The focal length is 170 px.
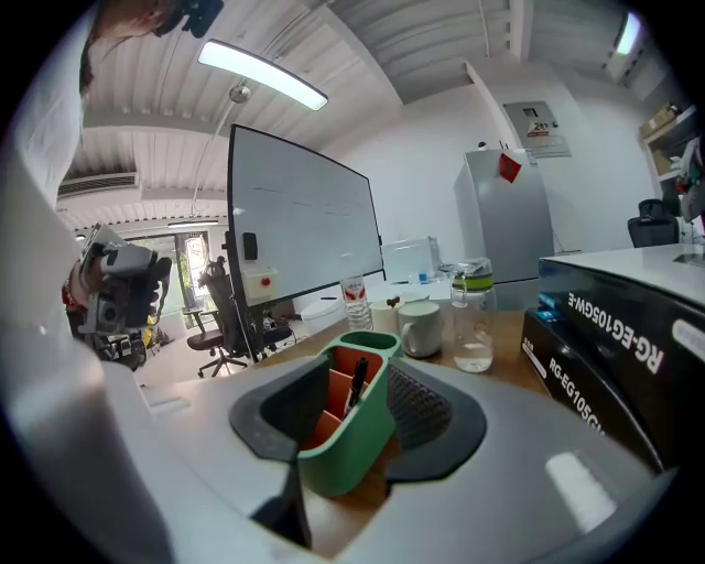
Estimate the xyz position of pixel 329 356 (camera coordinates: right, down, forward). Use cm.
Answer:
(-3.3, 10.6, 21.4)

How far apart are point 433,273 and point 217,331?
7.622 feet

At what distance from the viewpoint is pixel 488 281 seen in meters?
0.198

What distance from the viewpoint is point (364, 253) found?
132.1cm

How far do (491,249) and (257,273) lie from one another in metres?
1.246

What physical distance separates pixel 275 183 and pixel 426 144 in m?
1.682

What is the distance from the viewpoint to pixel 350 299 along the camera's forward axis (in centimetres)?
42.9

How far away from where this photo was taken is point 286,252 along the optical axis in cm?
77.9

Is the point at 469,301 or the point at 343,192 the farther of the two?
the point at 343,192

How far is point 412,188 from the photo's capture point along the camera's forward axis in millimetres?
1618

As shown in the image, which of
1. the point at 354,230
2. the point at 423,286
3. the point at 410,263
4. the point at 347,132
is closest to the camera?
the point at 423,286

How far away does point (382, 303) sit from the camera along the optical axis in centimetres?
40.5

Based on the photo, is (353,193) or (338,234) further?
(353,193)

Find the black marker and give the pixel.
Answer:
(357, 382)

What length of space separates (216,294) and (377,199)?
192.7 centimetres

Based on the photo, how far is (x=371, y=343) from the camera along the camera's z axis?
0.784ft

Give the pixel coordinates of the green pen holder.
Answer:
[347, 447]

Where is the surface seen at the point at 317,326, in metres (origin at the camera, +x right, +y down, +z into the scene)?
(-0.452, 0.591, 1.995)

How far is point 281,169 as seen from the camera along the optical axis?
30.20 inches
